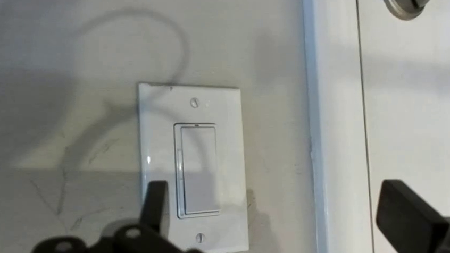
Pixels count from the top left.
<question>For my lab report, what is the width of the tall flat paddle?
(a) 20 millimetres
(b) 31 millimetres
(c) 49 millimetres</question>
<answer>(b) 31 millimetres</answer>
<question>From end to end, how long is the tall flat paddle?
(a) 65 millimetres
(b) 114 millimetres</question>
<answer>(a) 65 millimetres</answer>
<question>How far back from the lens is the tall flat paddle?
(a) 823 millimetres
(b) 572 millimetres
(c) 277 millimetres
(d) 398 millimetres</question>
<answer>(c) 277 millimetres</answer>
